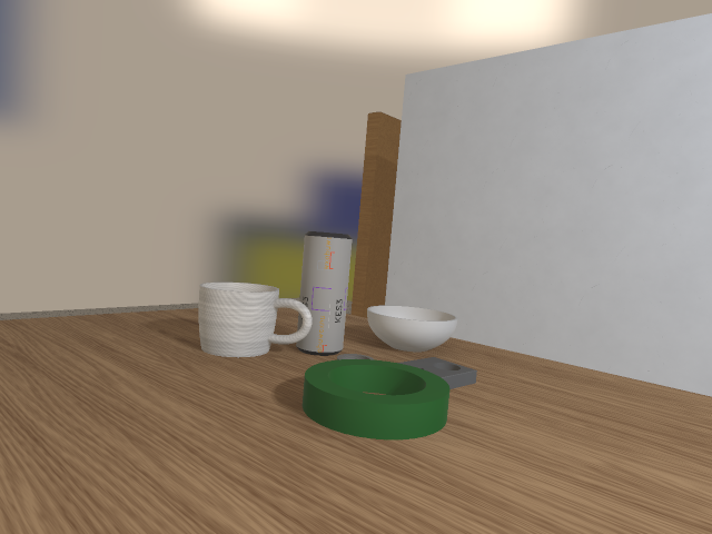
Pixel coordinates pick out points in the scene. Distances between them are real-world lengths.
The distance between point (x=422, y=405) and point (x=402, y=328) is 0.222 m.
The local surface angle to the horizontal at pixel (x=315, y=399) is 90 deg.
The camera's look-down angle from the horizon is 3 deg.
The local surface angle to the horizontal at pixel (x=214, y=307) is 88 deg.
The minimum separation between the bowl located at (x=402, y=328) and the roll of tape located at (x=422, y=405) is 0.122 m.
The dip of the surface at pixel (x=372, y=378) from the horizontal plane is 90 deg.
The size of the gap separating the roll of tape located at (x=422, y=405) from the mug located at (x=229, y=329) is 0.088 m.
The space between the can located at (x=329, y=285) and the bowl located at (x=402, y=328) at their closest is 0.040 m.
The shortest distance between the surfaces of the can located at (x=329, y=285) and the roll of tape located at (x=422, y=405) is 0.097 m.
